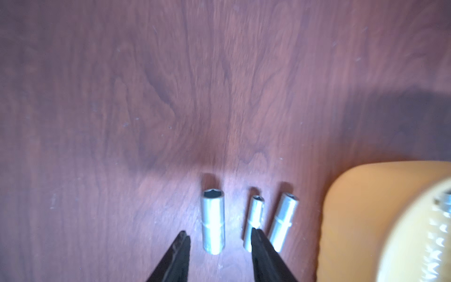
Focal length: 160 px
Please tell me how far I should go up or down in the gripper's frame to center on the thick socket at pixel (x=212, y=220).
2.1 cm down.
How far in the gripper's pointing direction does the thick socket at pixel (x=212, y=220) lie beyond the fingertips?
Approx. 2.5 cm.
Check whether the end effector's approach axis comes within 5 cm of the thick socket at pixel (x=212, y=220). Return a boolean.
True
